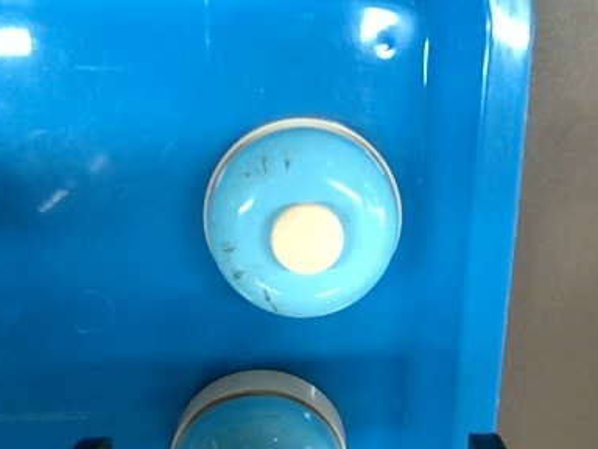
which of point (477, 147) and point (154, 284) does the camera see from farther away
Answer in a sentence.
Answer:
Point (154, 284) is farther.
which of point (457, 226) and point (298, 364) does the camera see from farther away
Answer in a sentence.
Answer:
Point (298, 364) is farther.
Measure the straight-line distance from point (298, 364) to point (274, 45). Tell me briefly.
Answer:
About 11.1 centimeters, straight-line.
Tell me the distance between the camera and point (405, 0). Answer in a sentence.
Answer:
I'd say 18.8 centimeters.
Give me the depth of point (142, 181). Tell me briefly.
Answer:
20.4 centimeters.
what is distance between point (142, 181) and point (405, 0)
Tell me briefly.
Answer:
approx 10.4 centimeters
